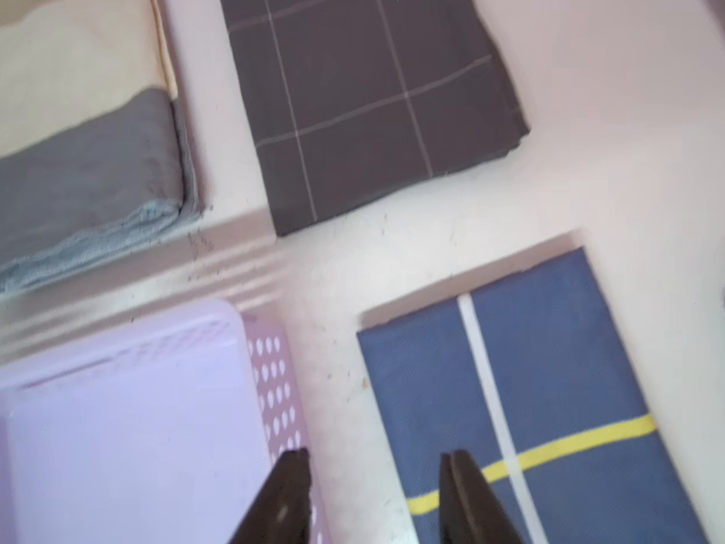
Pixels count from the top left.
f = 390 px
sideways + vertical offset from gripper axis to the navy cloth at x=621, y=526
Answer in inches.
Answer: You'd move 5.5 inches to the right and 6.1 inches down.
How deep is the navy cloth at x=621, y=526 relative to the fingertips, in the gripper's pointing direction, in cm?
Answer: Approximately 7.9 centimeters.
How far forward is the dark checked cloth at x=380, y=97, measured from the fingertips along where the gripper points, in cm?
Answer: 25.6 centimeters ahead.
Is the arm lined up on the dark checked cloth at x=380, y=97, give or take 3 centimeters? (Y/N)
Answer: N
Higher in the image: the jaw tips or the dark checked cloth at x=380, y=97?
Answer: In the image, the dark checked cloth at x=380, y=97 appears higher than the jaw tips.
